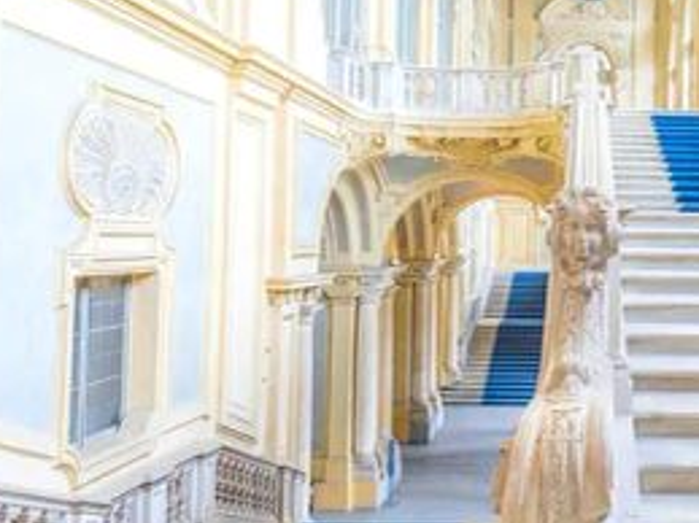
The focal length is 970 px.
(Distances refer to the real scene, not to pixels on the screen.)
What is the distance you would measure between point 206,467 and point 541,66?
22.1 feet

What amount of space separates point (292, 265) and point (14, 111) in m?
4.42

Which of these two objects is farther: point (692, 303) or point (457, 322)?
point (457, 322)

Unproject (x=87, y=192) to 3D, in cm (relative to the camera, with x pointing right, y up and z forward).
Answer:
(-155, 45, 657)

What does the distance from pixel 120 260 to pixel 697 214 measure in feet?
13.1

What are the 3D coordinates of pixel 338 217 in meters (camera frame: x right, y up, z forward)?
(-0.09, 0.60, 13.27)

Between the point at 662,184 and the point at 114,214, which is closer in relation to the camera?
the point at 114,214

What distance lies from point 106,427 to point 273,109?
3.54 meters

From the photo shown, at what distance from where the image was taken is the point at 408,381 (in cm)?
1734

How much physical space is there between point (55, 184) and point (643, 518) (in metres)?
4.14

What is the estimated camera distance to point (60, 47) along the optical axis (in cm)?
615

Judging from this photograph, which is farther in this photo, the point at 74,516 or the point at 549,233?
the point at 74,516

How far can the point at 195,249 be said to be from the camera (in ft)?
27.1

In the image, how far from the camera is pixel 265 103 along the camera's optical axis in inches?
371

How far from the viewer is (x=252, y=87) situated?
901 centimetres

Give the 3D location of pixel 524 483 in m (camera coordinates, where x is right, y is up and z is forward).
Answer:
(0.54, -0.68, 3.01)

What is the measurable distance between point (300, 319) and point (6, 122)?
5.01 meters

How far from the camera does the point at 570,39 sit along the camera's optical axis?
3191 cm

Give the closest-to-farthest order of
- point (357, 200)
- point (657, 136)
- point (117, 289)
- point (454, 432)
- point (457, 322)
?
1. point (117, 289)
2. point (657, 136)
3. point (357, 200)
4. point (454, 432)
5. point (457, 322)

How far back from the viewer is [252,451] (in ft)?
30.9

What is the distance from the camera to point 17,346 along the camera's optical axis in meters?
5.96

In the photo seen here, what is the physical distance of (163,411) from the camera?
25.4 feet

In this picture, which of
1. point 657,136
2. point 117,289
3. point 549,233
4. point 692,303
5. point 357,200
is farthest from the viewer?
point 357,200
